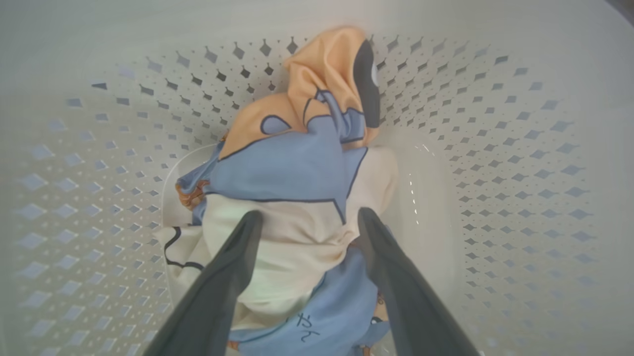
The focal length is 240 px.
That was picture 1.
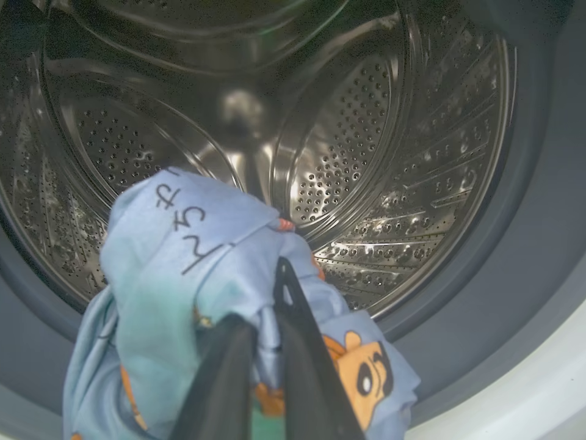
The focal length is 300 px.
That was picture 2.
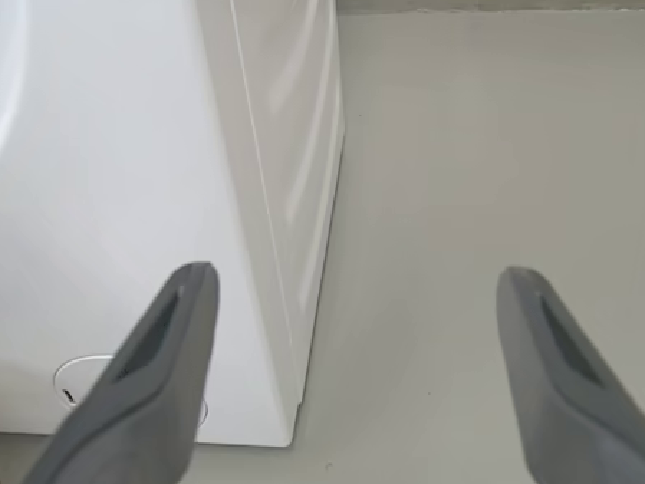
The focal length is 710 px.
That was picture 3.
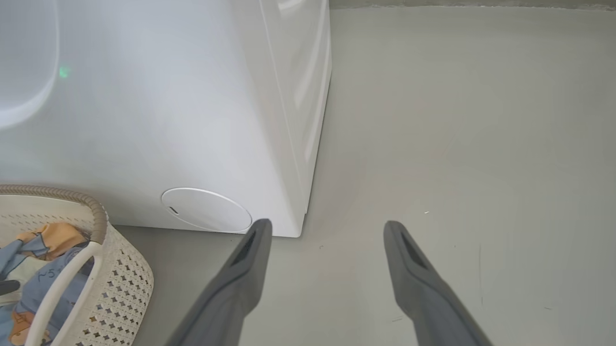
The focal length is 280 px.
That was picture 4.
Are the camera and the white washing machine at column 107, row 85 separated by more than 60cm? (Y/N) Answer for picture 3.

N

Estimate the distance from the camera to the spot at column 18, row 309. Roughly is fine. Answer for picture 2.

Roughly 16cm.

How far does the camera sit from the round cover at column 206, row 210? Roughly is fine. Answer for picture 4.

I'd say 35cm.

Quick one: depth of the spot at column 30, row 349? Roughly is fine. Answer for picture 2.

Roughly 15cm from the viewpoint.

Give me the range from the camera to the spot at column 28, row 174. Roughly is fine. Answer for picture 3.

Roughly 37cm.

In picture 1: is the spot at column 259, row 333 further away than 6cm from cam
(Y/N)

Y

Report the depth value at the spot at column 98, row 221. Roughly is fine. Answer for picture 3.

Close to 39cm.

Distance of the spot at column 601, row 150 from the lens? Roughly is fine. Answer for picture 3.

77cm.

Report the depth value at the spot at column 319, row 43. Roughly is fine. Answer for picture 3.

Around 61cm.

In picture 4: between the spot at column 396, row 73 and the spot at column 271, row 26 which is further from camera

I'd go with the spot at column 396, row 73.

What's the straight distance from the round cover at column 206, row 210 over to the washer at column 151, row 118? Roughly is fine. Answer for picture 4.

approx 15cm

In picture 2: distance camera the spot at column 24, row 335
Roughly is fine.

The depth is 15cm.

